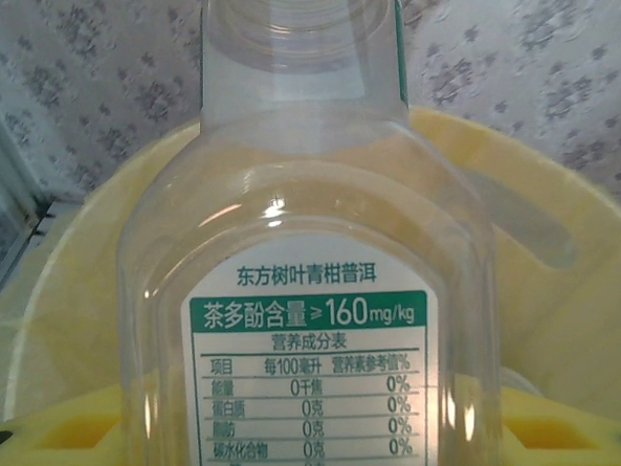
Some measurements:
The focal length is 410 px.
how about the surface at x=537, y=424, is it farther than 5 cm from the camera
Reply YES or NO.
YES
Distance of the surface at x=165, y=107 from the lens (cm)?
43.1 cm
distance from camera to the surface at x=200, y=89 (cm)?
41.3 cm
Camera-to-surface at x=372, y=434 range (cm)?
5.8 cm
The surface at x=542, y=48 to the surface at x=528, y=96, how far (cm)?
4.8 cm
Find the distance between the surface at x=528, y=96 and the camera. Use cm.
39.8 cm
